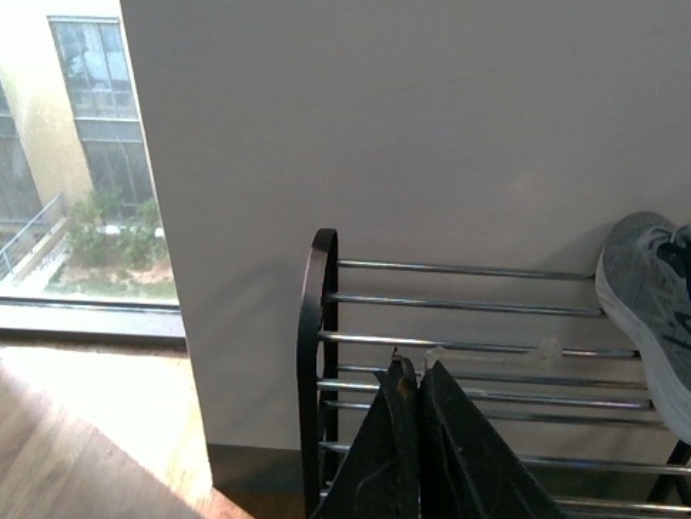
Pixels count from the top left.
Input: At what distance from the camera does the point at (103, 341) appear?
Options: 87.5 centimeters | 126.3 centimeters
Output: 126.3 centimeters
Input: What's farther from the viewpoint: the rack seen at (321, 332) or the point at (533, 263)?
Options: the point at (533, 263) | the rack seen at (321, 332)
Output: the point at (533, 263)
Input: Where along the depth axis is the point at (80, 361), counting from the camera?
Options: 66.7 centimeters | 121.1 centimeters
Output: 121.1 centimeters
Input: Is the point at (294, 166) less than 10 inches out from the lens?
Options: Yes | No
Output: No
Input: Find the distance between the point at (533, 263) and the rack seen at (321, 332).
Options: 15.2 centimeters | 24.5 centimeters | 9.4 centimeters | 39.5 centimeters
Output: 24.5 centimeters
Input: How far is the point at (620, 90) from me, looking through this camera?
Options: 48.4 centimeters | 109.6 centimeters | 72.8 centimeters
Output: 48.4 centimeters
